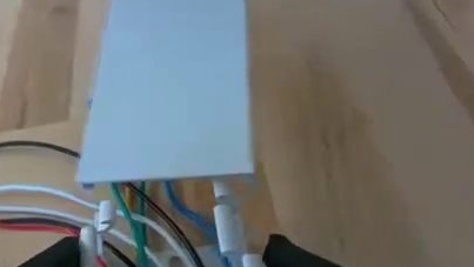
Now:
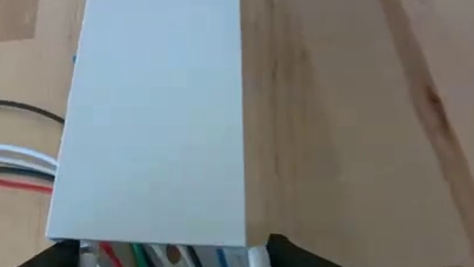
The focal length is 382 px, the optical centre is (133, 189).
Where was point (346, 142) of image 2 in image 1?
[422, 217]
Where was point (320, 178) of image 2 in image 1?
[398, 260]
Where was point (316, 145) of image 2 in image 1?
[387, 221]
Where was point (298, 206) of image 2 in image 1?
out of view
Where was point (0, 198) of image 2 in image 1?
out of view
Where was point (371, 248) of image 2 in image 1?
out of view
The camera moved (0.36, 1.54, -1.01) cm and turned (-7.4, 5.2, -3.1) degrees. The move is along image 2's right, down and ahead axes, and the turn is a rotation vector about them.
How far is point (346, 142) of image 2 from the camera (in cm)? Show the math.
Match in image 1: (422, 217)
Lens distortion: small
Corrected for the turn = (422, 217) rotated by (7.4, -5.2, 3.1) degrees = (370, 181)
Parallax in y = 181 - 142 = 39 px
Pixels from centre = 181 - 189 = -8 px
Depth = (focal length × move down - pixels from centre × move ahead) / parallax = (382 × 1.54 - (-8) × (-1.01)) / 39 = (588.28 - 8.08) / 39 = 580.2 / 39 = 14.9 cm
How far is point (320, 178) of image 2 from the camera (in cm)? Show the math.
Match in image 1: (398, 260)
Lens distortion: small
Corrected for the turn = (398, 260) rotated by (7.4, -5.2, 3.1) degrees = (343, 220)
Parallax in y = 220 - 178 = 42 px
Pixels from centre = 220 - 189 = 31 px
Depth = (focal length × move down - pixels from centre × move ahead) / parallax = (382 × 1.54 - 31 × (-1.01)) / 42 = (588.28 - (-31.31)) / 42 = 619.59 / 42 = 14.8 cm
